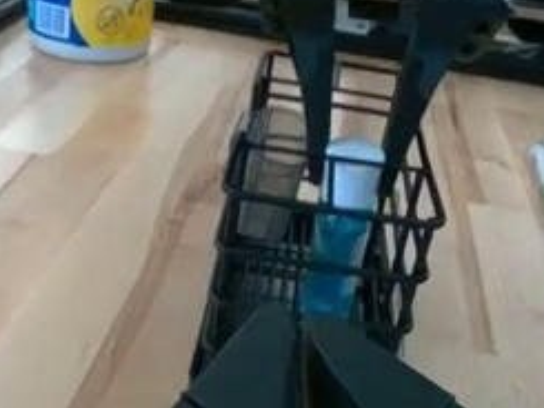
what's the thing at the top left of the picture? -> it's a container with a blue, yellow and white label.
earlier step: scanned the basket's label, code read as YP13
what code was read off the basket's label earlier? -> YP13
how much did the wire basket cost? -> can't tell from the photo
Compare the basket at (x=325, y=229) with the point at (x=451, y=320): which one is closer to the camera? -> The basket at (x=325, y=229)
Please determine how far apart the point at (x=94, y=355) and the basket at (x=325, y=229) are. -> 0.117 meters
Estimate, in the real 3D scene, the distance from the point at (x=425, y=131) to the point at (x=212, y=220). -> 0.234 meters
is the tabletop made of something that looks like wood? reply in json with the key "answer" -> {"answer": "yes"}
